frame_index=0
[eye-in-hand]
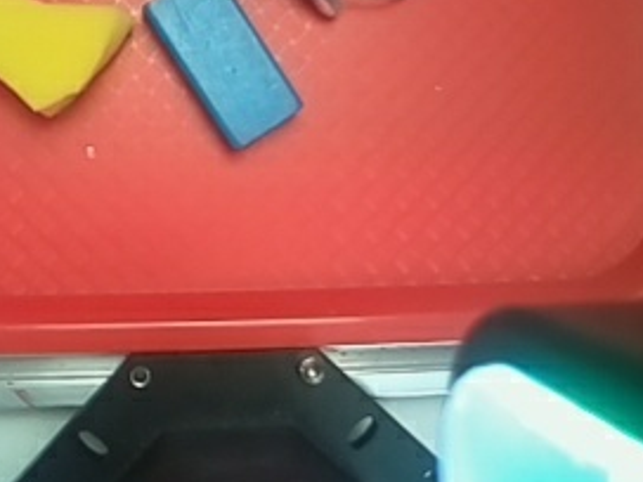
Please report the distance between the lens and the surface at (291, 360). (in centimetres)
28.5 centimeters
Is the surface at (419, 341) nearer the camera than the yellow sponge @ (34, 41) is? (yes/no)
no
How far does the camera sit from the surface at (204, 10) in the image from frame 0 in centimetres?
26.1 centimeters
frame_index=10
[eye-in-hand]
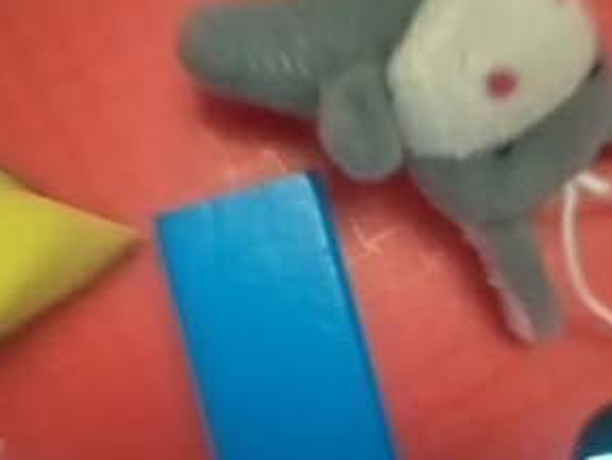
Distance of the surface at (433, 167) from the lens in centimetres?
11.0 centimeters
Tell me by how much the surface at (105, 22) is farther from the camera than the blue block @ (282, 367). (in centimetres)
2.3 centimeters
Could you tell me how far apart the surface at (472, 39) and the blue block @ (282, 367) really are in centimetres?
5.8 centimeters
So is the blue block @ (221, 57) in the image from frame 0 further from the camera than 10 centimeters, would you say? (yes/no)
yes
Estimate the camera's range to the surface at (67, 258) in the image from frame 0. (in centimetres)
27.3 centimeters
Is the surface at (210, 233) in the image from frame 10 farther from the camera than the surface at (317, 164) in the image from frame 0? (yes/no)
no
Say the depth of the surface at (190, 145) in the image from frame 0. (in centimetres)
27.8 centimeters
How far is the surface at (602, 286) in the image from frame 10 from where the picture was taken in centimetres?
12.9 centimeters
